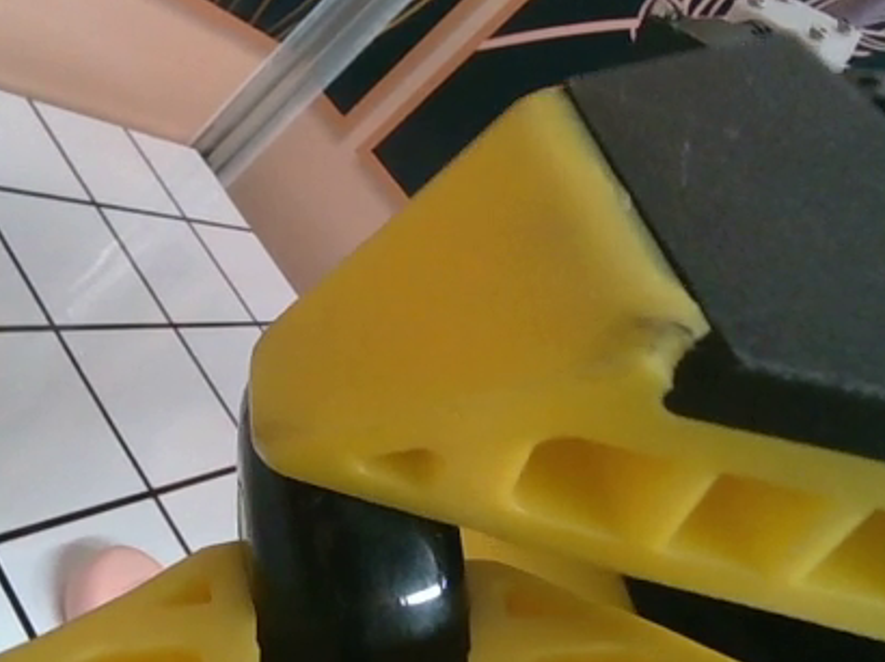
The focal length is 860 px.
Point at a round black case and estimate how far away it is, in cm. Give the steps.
Position in the image: (357, 598)
Edge pixels: (254, 605), (463, 583)
Span in pixels = sqrt((463 - 254)**2 + (605 - 583)**2) = 210 px
True span ~ 1.8 cm
Distance from the camera = focal length * true span / span in pixels = 860 * 1.8 / 210 = 7.4 cm
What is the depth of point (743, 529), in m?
0.069
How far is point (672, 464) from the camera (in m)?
0.065
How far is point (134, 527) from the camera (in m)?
0.382
